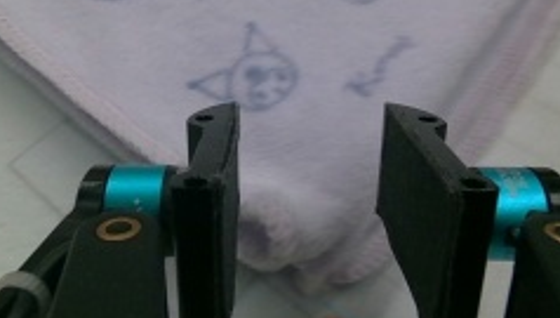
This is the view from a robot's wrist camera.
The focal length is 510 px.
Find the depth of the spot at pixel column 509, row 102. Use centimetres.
It's roughly 15.9 centimetres from the lens.
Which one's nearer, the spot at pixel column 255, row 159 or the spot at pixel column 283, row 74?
That's the spot at pixel column 255, row 159.
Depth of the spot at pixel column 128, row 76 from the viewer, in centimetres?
The spot at pixel column 128, row 76 sits about 15.0 centimetres away.
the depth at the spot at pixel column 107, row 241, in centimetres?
Approximately 6.8 centimetres.
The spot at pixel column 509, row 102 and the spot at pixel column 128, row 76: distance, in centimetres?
roughly 11.7 centimetres
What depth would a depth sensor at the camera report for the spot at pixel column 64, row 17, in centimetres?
15.9 centimetres or so.
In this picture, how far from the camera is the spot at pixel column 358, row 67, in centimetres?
About 15.5 centimetres.
